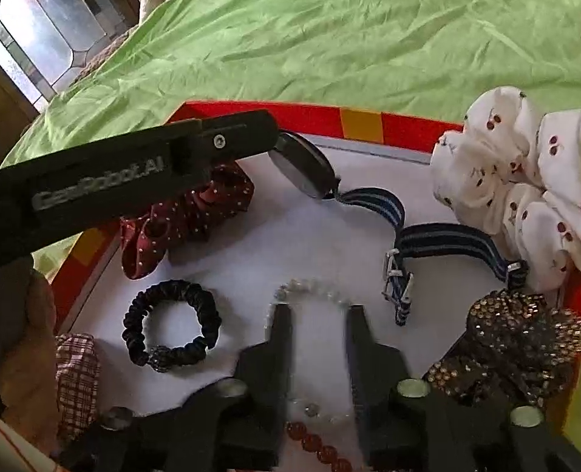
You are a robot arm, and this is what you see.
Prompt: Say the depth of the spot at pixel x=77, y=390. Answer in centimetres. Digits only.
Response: 15.7

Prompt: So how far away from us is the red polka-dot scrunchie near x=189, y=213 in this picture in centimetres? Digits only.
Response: 19.5

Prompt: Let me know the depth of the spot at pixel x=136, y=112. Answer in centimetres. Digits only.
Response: 31.8

